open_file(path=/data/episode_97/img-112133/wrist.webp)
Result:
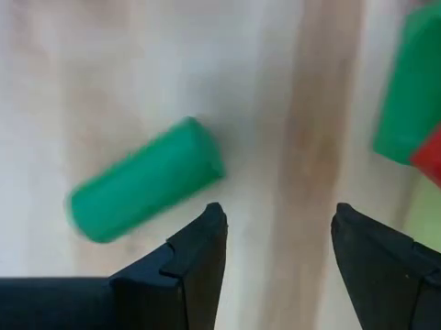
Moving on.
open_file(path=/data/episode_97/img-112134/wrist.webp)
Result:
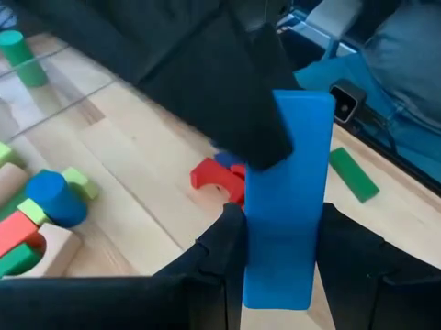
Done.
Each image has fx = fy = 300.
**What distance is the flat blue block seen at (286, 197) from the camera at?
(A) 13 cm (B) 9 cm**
(B)

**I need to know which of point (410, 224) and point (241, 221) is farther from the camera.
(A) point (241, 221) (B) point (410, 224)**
(B)

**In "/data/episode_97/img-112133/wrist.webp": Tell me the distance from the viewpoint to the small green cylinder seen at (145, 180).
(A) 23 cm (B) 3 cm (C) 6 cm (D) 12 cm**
(D)

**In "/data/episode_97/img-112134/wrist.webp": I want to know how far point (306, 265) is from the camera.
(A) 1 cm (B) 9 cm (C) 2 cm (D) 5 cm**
(B)

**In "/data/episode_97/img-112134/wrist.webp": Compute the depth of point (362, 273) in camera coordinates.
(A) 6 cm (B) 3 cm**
(A)

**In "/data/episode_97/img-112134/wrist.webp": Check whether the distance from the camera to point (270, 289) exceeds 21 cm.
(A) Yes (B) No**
(B)

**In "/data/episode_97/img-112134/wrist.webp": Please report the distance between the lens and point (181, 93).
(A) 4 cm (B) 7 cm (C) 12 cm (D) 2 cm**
(B)

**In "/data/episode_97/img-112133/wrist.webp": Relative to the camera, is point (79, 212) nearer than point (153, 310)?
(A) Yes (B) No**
(B)

